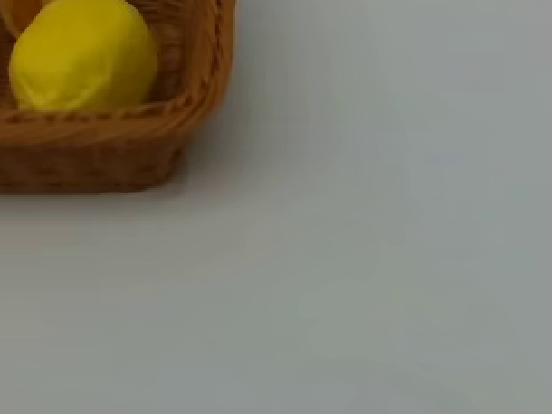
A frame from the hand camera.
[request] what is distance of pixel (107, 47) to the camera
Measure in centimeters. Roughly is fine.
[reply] Roughly 52 centimeters.
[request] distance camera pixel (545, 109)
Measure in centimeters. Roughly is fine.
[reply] Close to 57 centimeters.
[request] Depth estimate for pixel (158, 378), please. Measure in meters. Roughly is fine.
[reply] Roughly 0.46 meters from the viewpoint.
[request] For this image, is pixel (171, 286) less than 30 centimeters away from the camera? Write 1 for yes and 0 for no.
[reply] 0
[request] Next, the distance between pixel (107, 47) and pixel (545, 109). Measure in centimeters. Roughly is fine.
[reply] Somewhere around 23 centimeters.
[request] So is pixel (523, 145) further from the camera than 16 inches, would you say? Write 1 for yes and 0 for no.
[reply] 1
